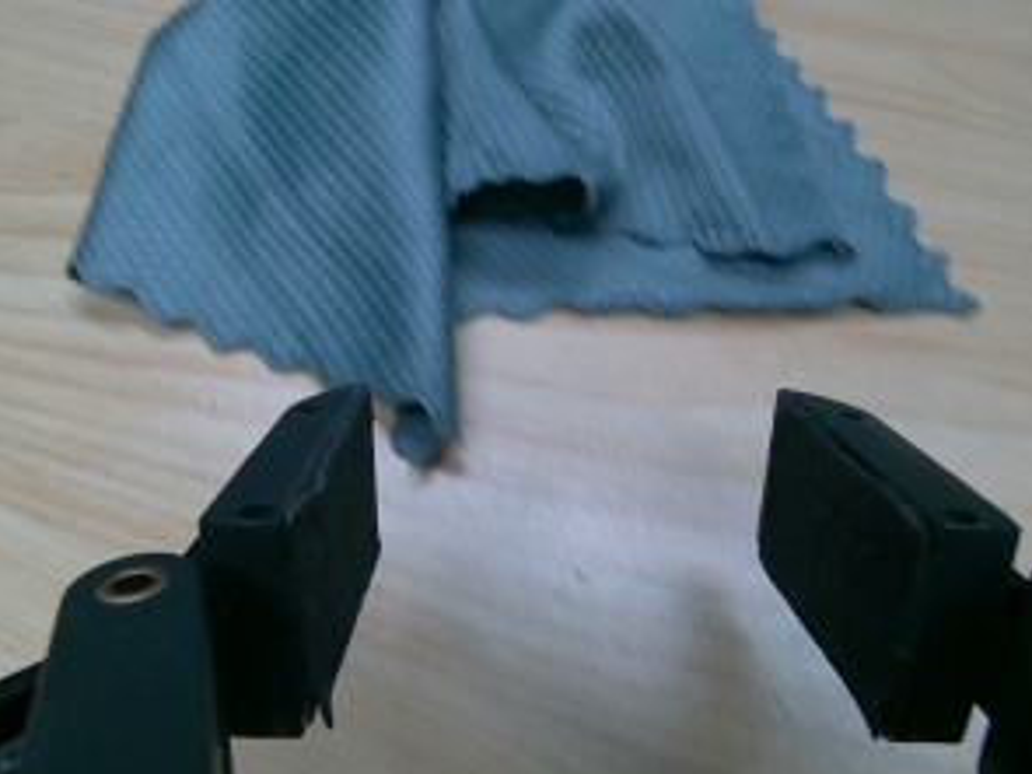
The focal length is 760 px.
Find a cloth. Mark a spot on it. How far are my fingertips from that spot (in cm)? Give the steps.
Where the fingertips would meet: pixel (569, 464), depth ≈ 11.2 cm
Cloth: pixel (502, 166), depth ≈ 14.3 cm
Ahead = object depth - fingertip depth = 14.3 - 11.2 = 3.1 cm
Right of the fingertips ≈ -1.0 cm
Down from the fingertips ≈ -5.4 cm
Straight-line distance = √(ahead² + right² + down²) = √(3.1² + (-1.0)² + (-5.4)²) = 6.3 cm
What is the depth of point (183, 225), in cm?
15.6
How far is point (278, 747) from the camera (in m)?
0.108
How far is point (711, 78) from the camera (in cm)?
18.2
